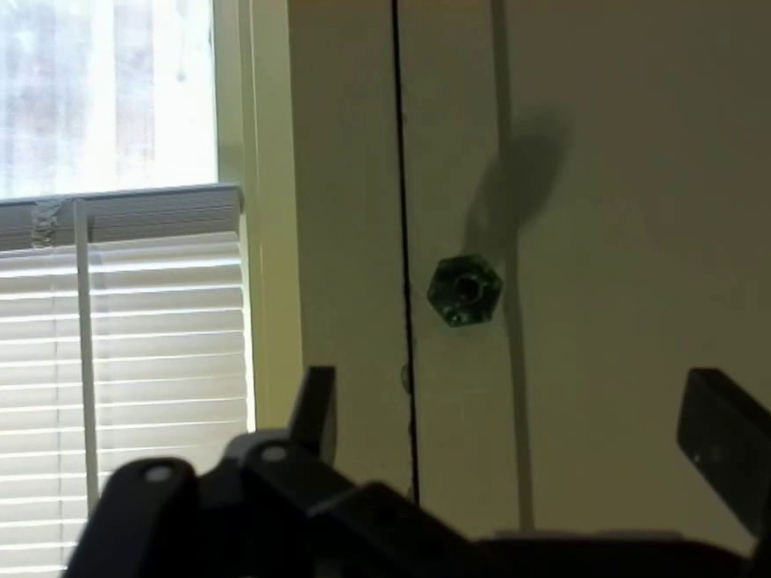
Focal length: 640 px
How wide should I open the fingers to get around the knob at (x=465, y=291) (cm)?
3.0cm
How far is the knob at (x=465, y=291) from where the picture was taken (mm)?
255mm
